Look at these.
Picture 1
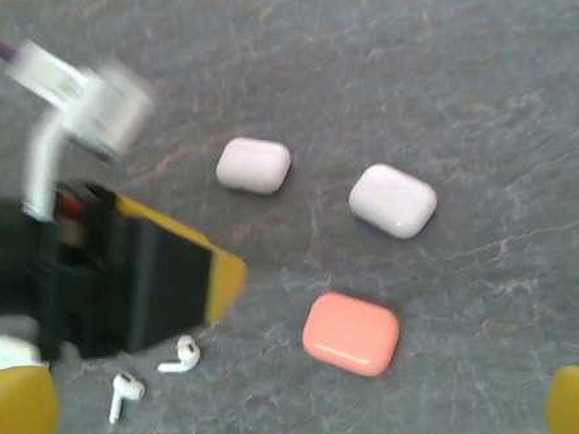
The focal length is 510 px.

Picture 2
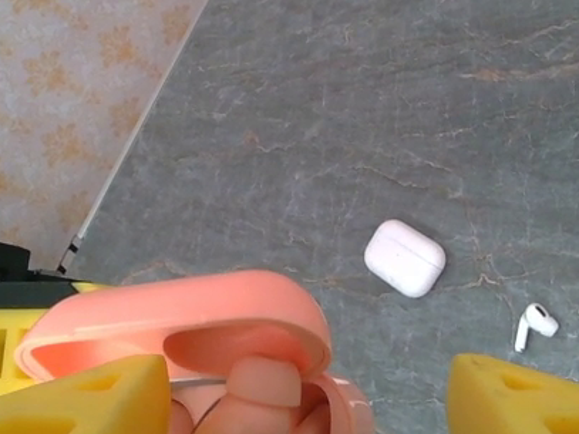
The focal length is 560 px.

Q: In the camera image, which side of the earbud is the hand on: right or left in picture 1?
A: right
